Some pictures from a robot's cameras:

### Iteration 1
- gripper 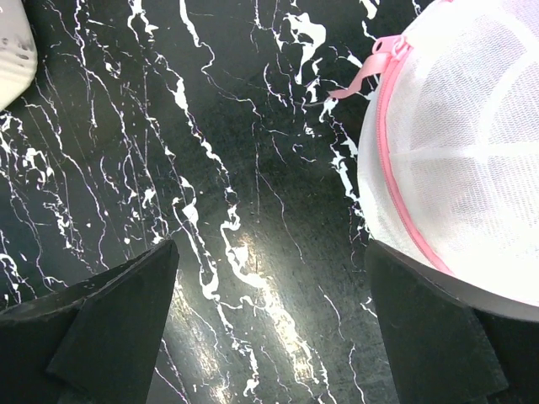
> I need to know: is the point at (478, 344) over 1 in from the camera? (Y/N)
Y
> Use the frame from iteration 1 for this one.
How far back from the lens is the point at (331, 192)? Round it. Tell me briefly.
The depth is 11 in.

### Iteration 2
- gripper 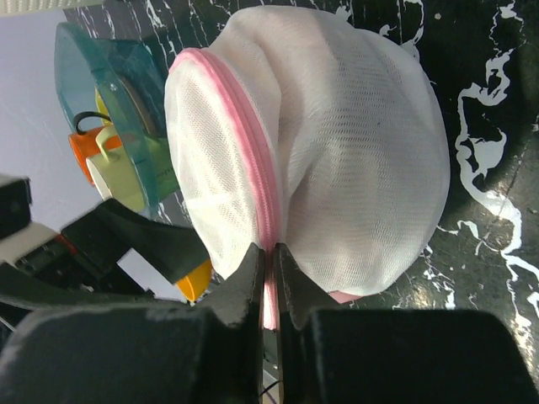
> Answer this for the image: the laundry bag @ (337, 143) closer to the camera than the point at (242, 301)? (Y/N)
N

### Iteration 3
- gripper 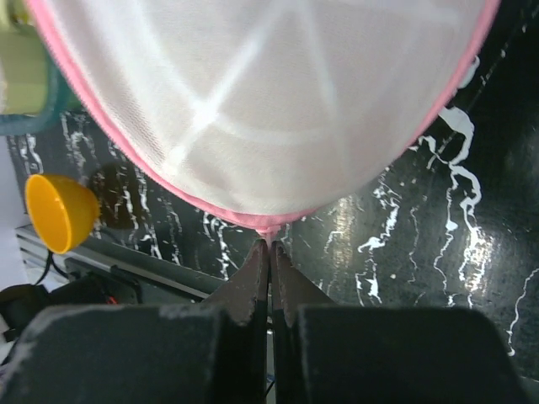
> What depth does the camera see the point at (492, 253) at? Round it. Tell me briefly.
The depth is 9 in.
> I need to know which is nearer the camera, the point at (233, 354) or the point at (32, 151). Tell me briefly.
the point at (233, 354)
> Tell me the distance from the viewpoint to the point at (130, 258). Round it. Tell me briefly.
Depth: 18 in.
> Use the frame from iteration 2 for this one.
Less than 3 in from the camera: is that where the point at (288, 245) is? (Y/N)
N
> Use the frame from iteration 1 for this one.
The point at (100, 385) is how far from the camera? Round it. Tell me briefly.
3 in.
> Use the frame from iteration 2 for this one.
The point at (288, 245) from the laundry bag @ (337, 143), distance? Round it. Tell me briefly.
That's roughly 2 in.
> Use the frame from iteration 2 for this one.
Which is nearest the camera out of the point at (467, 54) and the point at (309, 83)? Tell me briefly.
Pretty sure it's the point at (309, 83).
